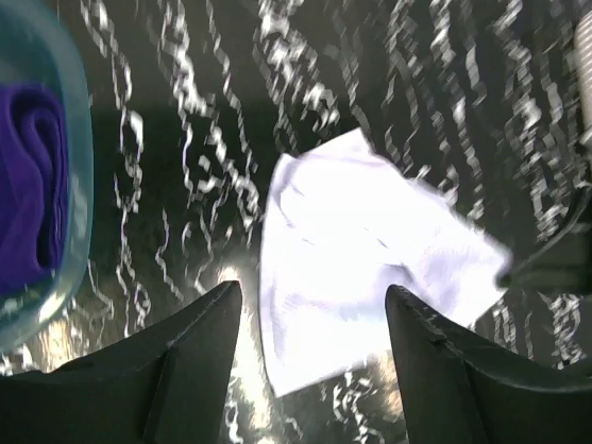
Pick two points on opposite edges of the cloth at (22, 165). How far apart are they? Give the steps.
Actual size ≈ 14.2 cm
Opposite edges: (22, 85), (22, 287)
Apparent size = 287 - 85 = 202 px
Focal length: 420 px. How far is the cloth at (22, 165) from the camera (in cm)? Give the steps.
Distance = focal length * actual size / apparent size = 420 * 14.2 / 202 = 29.5 cm
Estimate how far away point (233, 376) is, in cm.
38.3
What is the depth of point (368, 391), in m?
0.436
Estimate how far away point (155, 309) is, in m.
0.360
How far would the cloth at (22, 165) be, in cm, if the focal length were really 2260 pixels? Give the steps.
Distance = focal length * actual size / apparent size = 2260 * 14.2 / 202 = 158.9 cm
